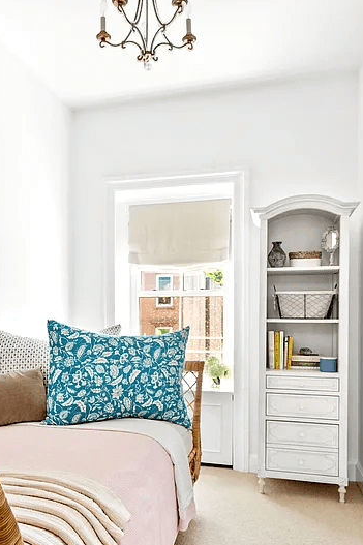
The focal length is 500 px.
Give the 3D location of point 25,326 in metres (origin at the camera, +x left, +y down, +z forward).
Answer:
(1.03, 0.35, 3.18)

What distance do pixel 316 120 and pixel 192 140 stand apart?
86 cm

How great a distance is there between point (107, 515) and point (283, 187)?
2767 millimetres

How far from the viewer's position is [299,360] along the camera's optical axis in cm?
326

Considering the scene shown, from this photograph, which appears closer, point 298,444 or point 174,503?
point 174,503

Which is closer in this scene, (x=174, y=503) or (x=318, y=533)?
(x=174, y=503)

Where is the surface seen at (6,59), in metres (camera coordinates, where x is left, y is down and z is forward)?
(1.07, -1.30, 3.11)

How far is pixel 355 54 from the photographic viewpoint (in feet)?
10.9

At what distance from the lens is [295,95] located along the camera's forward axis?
11.9ft

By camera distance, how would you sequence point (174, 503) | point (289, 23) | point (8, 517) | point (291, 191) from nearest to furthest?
point (8, 517) → point (174, 503) → point (289, 23) → point (291, 191)

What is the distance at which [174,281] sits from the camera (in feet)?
13.2

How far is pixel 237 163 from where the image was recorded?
3.68m

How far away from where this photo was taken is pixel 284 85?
144 inches

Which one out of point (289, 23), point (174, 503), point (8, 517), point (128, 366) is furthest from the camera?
point (289, 23)

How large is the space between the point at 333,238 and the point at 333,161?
629 millimetres

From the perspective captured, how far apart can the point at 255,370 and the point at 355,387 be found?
2.16 ft

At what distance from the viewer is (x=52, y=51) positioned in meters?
3.15

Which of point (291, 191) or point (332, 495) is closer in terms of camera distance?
point (332, 495)

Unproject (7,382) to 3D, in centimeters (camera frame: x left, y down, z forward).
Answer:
(89, 56, 245)

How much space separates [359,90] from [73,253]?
232 centimetres

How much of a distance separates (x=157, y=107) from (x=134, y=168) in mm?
473

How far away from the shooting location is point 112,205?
12.8ft

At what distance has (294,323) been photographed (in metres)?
3.43
